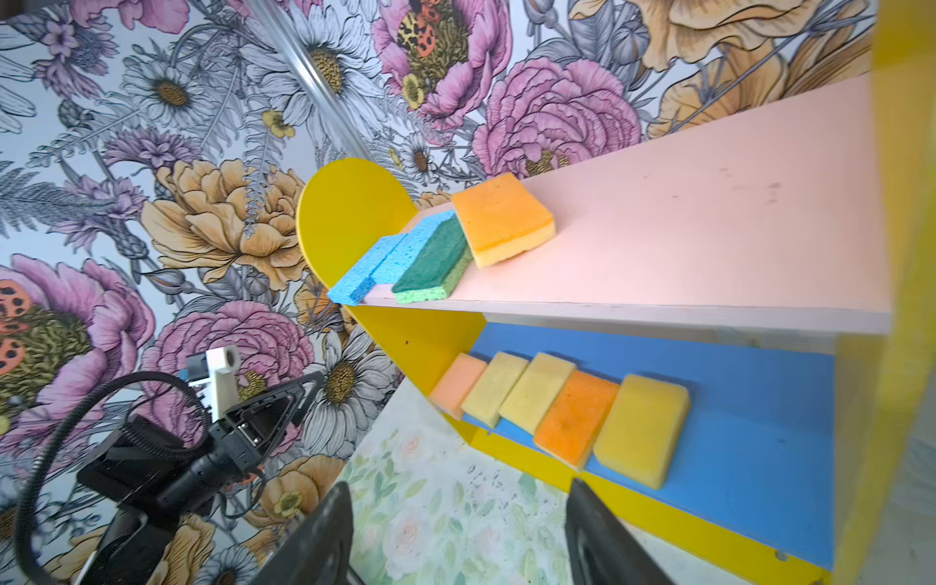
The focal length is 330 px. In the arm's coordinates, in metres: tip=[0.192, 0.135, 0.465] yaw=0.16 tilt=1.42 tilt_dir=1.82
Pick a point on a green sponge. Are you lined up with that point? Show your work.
Green sponge: at (430, 279)
Where the gripper would land, going straight down: (528, 562)
Gap right in the image ~ -0.051 m
Gap up in the image ~ 0.211 m
Image right, in the arm's axes = (cos(yaw), sin(yaw)) = (cos(0.16), sin(0.16)) = (0.987, 0.159)
Image up, in the arm's axes = (-sin(yaw), cos(yaw)) = (-0.159, 0.987)
Move = gap right * image right + gap up * image up = -0.051 * (0.987, 0.159) + 0.211 * (-0.159, 0.987) = (-0.084, 0.200) m
Target = tip + move = (0.192, 0.135) + (-0.084, 0.200) = (0.108, 0.335) m
Distance to move = sqrt((-0.084)**2 + 0.200**2) = 0.217 m
Lined up (within 0.02 m)? 0.217 >= 0.02, so no
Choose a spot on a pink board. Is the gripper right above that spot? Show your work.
Pink board: at (723, 224)
Where the gripper would land, going straight down: (528, 562)
Gap right in the image ~ 0.145 m
Gap up in the image ~ 0.134 m
Image right, in the arm's axes = (cos(yaw), sin(yaw)) = (cos(0.16), sin(0.16)) = (0.987, 0.159)
Image up, in the arm's axes = (-sin(yaw), cos(yaw)) = (-0.159, 0.987)
Move = gap right * image right + gap up * image up = 0.145 * (0.987, 0.159) + 0.134 * (-0.159, 0.987) = (0.122, 0.155) m
Target = tip + move = (0.192, 0.135) + (0.122, 0.155) = (0.314, 0.290) m
Distance to move = sqrt(0.122**2 + 0.155**2) = 0.197 m
Lined up (within 0.02 m)? 0.197 >= 0.02, so no
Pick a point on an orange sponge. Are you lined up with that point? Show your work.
Orange sponge: at (567, 431)
Where the gripper would land, going straight down: (528, 562)
Gap right in the image ~ -0.010 m (as if seen from straight overhead; perspective puts the point's pixel right of the landing spot)
Gap up in the image ~ 0.200 m
Image right, in the arm's axes = (cos(yaw), sin(yaw)) = (cos(0.16), sin(0.16)) = (0.987, 0.159)
Image up, in the arm's axes = (-sin(yaw), cos(yaw)) = (-0.159, 0.987)
Move = gap right * image right + gap up * image up = -0.010 * (0.987, 0.159) + 0.200 * (-0.159, 0.987) = (-0.042, 0.196) m
Target = tip + move = (0.192, 0.135) + (-0.042, 0.196) = (0.150, 0.331) m
Distance to move = sqrt((-0.042)**2 + 0.196**2) = 0.200 m
Lined up (within 0.02 m)? 0.200 >= 0.02, so no
